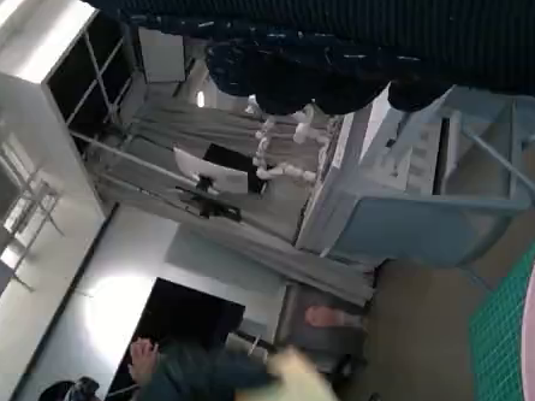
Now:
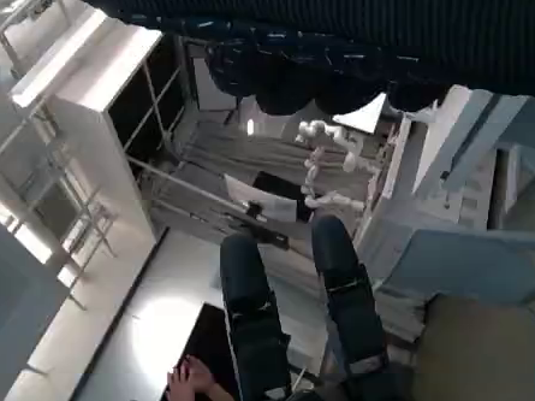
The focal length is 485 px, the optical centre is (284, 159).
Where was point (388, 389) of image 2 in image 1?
moved
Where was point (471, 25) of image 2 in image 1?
on the gripper
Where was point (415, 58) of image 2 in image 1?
on the gripper
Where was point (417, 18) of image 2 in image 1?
on the gripper
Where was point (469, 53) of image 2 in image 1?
on the gripper
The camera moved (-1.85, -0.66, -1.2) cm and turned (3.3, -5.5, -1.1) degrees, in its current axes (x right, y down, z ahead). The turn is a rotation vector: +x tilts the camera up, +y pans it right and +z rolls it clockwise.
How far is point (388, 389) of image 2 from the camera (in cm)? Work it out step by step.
Match in image 1: it moved, so can't triangulate
Estimated depth ≈ 14.4 cm
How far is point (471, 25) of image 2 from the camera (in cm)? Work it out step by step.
Match in image 1: it moves with the camera, so can't triangulate
Estimated depth ≈ 6.6 cm
